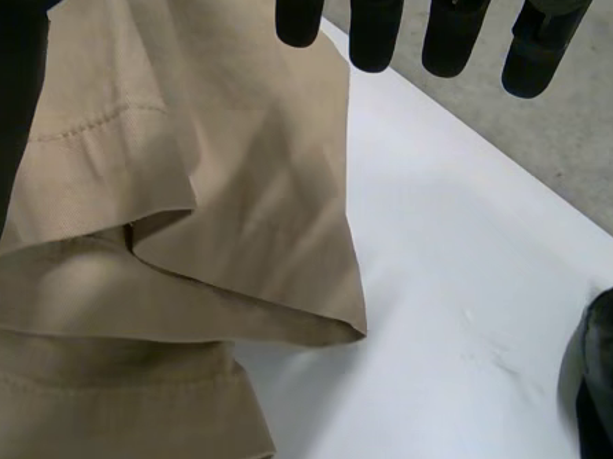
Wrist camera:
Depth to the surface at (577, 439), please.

314 millimetres

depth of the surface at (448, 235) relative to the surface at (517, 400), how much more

113 millimetres

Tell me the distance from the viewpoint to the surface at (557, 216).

597 millimetres

